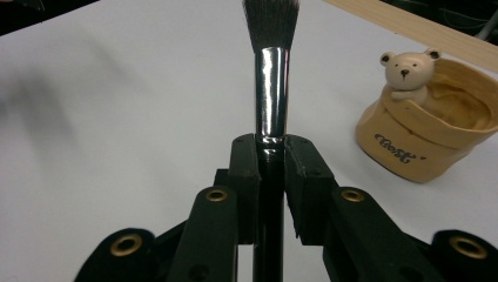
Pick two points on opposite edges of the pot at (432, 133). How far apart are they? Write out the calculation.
Actual size: about 9.9 cm
Edge pixels: (408, 178), (451, 60)
Apparent size = sqrt((451 - 408)^2 + (178 - 60)^2) = 126 px
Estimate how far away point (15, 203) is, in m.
0.232
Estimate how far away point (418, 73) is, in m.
0.162
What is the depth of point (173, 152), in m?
0.256
